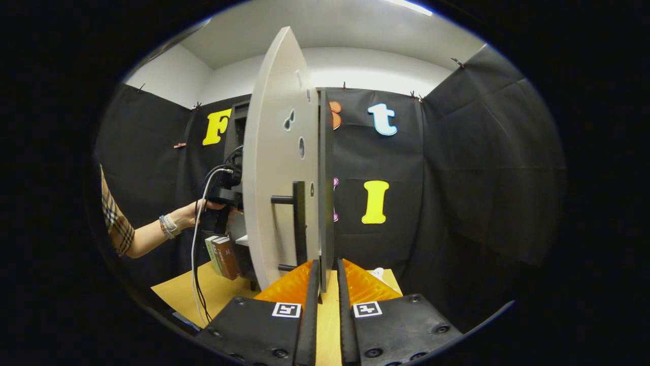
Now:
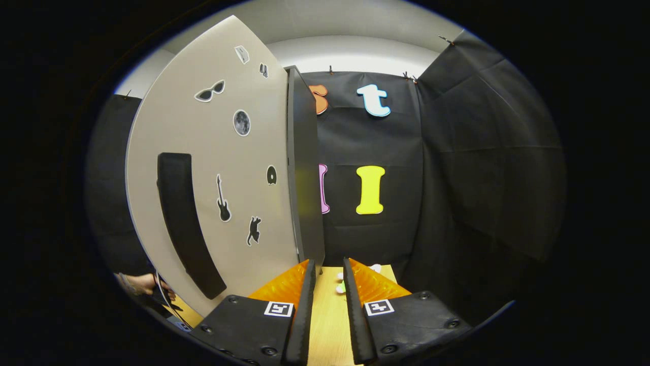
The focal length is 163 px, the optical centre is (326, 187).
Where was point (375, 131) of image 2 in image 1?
[382, 148]
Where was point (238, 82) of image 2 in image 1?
[300, 110]
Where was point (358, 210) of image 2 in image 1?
[364, 220]
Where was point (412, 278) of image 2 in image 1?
[410, 282]
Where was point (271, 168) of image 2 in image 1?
[312, 184]
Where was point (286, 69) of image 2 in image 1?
[318, 90]
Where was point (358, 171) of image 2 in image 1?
[366, 184]
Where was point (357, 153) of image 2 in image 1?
[365, 168]
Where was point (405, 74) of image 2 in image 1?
[412, 93]
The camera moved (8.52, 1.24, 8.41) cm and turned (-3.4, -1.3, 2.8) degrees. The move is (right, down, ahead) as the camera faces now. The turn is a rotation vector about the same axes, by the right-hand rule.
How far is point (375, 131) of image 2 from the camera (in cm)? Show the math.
Match in image 1: (382, 148)
Lens distortion: too large to triangulate
Depth ≈ 90.1 cm
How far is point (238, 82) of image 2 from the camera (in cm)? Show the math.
Match in image 1: (300, 110)
Lens distortion: too large to triangulate
Depth ≈ 17.6 cm
